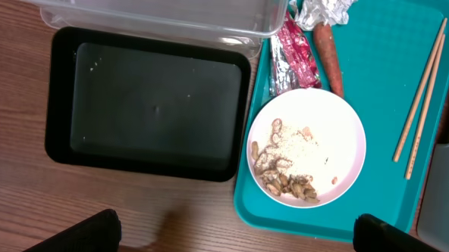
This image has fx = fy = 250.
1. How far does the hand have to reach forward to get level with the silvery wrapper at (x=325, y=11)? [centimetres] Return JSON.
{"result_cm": 32.2}
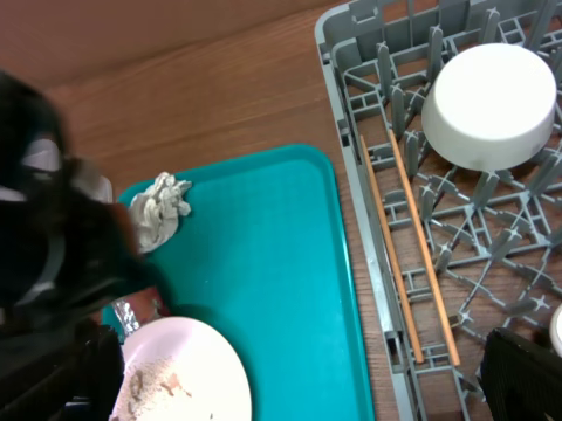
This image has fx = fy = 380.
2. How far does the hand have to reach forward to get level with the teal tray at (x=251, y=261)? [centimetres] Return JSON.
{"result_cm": 29.9}
